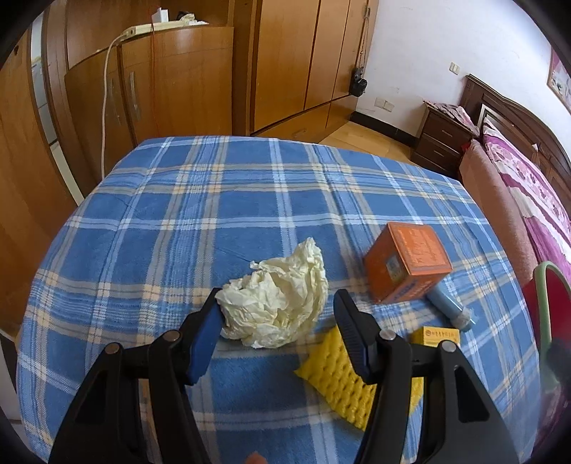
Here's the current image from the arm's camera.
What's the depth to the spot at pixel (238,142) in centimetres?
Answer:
27.0 centimetres
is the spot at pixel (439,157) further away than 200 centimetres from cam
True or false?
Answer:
false
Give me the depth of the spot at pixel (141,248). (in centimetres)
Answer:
15.3 centimetres
